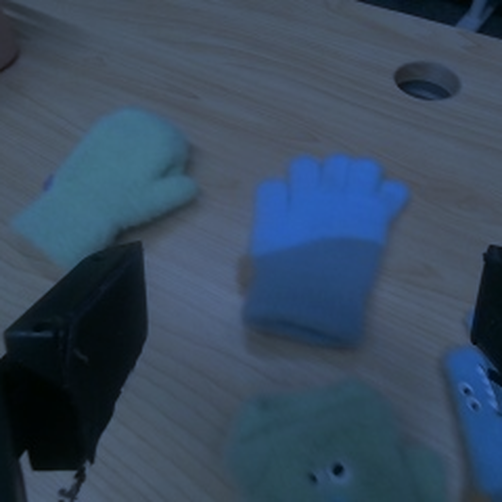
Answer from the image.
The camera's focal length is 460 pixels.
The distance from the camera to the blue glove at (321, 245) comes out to 24.2 cm.
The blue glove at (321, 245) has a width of 7.3 cm.
